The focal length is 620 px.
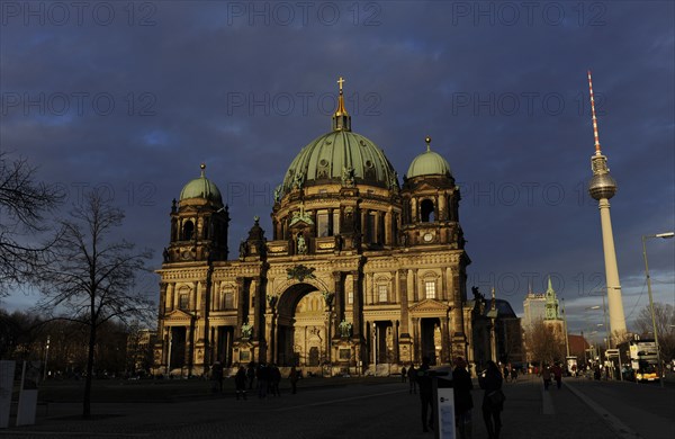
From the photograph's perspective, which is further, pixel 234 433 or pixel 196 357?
pixel 196 357

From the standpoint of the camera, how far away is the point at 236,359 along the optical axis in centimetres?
7356

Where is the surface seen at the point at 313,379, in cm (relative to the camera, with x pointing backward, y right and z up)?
(-6056, -237, -1569)

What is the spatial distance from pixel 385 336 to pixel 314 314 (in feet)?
31.6

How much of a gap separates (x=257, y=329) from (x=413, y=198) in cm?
2423

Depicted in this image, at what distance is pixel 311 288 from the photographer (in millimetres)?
78188

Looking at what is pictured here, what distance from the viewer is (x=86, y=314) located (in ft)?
80.4

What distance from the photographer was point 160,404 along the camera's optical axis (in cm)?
2938

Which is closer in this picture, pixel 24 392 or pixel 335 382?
pixel 24 392

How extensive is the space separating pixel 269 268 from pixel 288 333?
873 cm

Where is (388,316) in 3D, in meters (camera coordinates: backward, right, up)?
(-70.94, 5.87, -11.16)

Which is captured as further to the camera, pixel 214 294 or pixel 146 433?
pixel 214 294

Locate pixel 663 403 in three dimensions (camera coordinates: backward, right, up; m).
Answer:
(-29.38, 15.46, -8.73)

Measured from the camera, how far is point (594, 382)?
62531 millimetres

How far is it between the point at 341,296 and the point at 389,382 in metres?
17.9

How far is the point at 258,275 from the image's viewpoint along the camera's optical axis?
75.9 m

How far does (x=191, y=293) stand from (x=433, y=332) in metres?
30.6

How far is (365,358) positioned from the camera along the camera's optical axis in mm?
69375

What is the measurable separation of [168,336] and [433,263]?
33963 millimetres

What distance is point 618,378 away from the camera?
73562 mm

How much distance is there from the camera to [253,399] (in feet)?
111

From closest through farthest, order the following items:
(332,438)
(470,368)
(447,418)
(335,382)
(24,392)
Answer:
(447,418) < (332,438) < (24,392) < (335,382) < (470,368)

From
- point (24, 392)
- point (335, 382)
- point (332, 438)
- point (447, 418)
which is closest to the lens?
point (447, 418)
